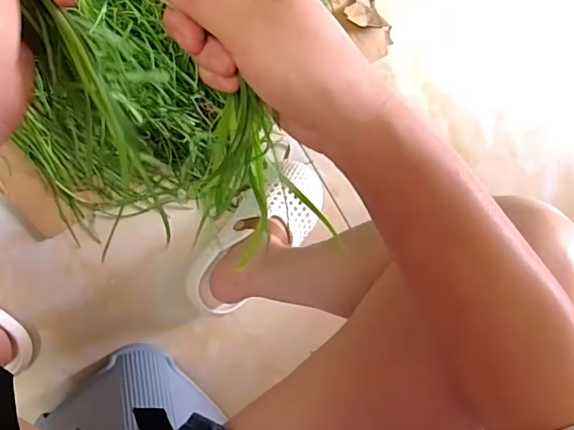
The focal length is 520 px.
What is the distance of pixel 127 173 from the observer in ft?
2.182

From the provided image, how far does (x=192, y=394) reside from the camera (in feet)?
2.128

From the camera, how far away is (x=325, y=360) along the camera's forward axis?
0.400 m

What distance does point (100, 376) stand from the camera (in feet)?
2.164

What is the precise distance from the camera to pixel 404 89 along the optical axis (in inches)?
31.95

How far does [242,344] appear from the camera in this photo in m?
0.750

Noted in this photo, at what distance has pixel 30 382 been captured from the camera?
2.125 ft

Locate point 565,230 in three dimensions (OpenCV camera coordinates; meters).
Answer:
(0.187, 0.005, 0.309)

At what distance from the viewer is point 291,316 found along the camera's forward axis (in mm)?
783

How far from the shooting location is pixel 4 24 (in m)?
0.193

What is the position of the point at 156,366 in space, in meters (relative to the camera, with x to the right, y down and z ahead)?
(-0.177, 0.205, 0.665)

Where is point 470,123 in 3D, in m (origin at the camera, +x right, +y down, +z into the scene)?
(0.320, -0.164, 0.852)
